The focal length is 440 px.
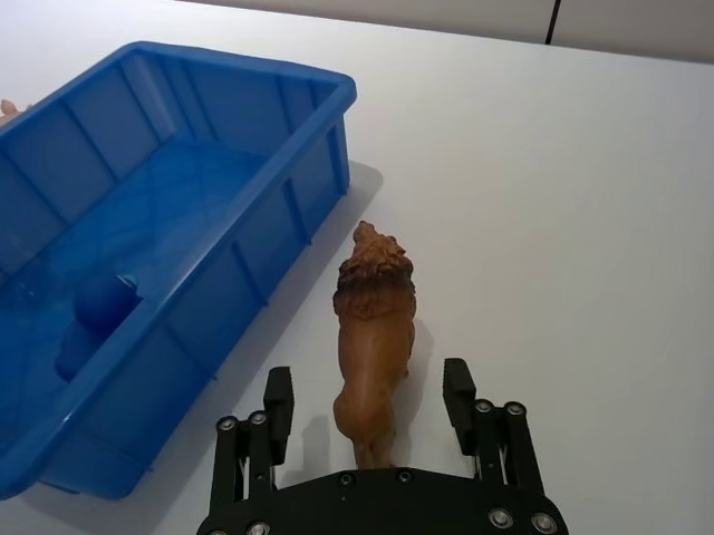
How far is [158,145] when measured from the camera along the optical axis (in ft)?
1.11

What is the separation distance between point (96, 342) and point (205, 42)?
0.37m

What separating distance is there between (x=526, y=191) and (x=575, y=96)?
0.380ft

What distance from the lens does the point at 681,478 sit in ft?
0.58

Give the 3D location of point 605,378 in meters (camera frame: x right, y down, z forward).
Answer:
(0.117, 0.052, 0.204)

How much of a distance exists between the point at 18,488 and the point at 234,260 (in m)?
0.11

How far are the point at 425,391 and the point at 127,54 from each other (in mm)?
290

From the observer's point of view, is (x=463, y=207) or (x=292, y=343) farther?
(x=463, y=207)

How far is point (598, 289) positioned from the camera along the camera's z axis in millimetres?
234

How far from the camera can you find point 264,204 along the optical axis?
21.0 centimetres

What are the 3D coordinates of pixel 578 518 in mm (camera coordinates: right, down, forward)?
(88, 98, 170)

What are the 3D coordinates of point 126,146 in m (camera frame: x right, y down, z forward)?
(-0.164, -0.088, 0.314)

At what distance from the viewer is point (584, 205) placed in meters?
0.27

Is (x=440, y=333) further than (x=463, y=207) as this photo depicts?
No

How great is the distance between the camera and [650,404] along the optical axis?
195 mm

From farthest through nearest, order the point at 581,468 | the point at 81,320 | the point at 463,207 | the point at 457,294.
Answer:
1. the point at 463,207
2. the point at 457,294
3. the point at 81,320
4. the point at 581,468

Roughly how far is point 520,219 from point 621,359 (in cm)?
9.9

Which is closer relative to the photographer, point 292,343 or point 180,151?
point 292,343

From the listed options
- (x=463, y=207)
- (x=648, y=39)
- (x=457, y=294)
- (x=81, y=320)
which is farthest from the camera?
(x=648, y=39)

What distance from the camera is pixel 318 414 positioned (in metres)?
0.20

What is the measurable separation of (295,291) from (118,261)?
0.386 feet

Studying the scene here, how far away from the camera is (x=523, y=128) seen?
319 mm

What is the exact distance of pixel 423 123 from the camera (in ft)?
1.10
